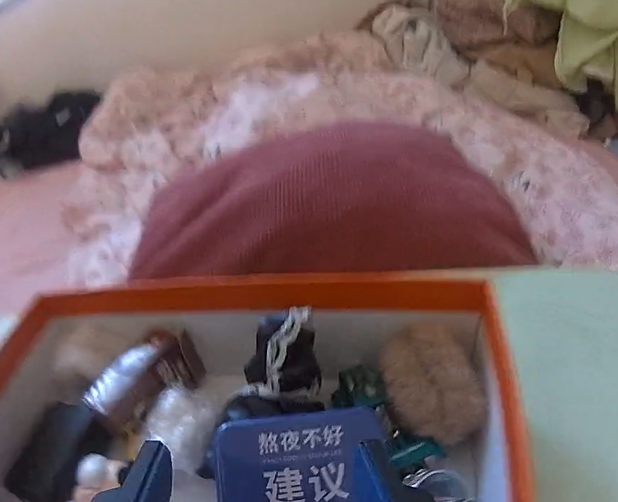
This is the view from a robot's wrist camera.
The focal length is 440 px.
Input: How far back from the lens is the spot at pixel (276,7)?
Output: 0.957 metres
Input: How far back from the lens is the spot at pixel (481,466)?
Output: 0.137 metres
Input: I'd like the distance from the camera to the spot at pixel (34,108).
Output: 0.988 metres
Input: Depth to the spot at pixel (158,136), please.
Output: 0.731 metres
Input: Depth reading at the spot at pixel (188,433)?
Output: 0.152 metres
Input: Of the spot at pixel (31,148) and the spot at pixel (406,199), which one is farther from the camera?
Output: The spot at pixel (31,148)
